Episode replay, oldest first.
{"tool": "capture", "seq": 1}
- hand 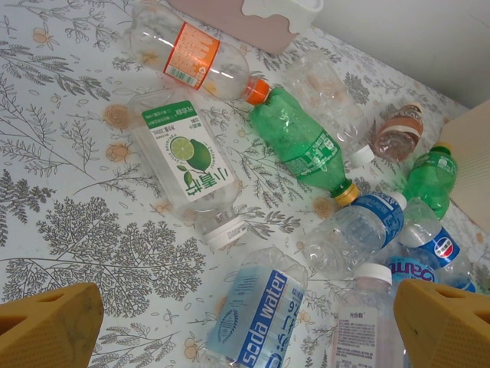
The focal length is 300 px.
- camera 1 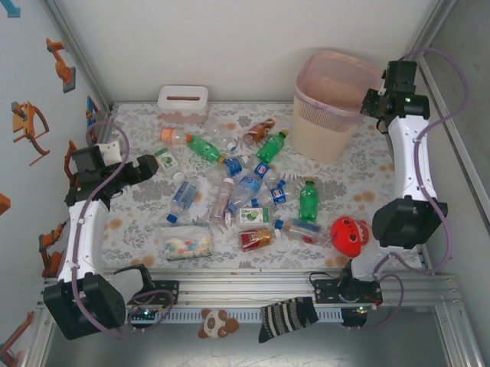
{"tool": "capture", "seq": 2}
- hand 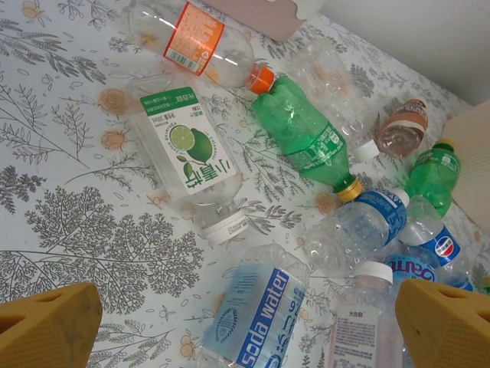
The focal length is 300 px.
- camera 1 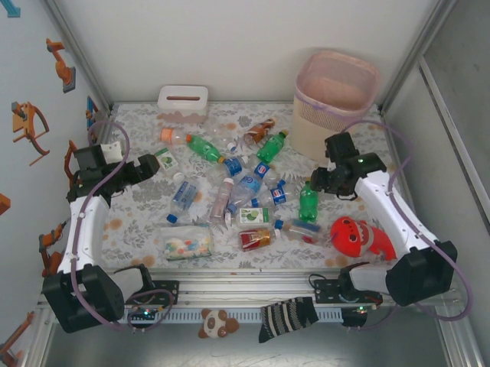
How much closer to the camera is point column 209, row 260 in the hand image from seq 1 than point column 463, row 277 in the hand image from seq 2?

10.4 centimeters

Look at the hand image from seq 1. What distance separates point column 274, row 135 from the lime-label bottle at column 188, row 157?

approx. 11.7 centimeters

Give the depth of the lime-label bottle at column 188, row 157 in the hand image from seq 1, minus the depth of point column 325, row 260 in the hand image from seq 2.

-4.2 centimeters

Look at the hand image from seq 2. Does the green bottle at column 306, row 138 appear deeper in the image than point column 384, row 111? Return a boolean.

false

